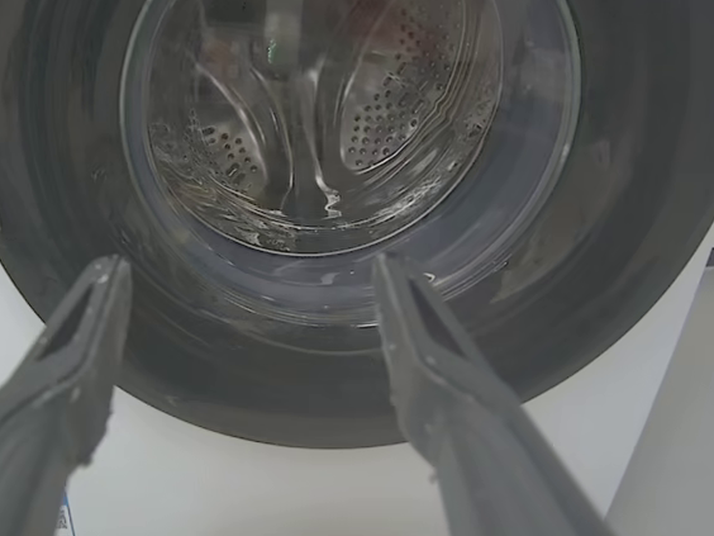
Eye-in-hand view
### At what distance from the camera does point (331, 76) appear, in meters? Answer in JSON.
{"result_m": 0.461}

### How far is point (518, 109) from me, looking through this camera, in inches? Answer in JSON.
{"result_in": 18.7}

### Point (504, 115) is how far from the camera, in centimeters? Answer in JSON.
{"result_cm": 48.3}

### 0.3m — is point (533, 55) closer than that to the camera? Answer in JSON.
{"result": false}

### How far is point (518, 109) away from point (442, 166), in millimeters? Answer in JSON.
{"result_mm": 74}

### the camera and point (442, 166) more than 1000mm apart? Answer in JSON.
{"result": false}

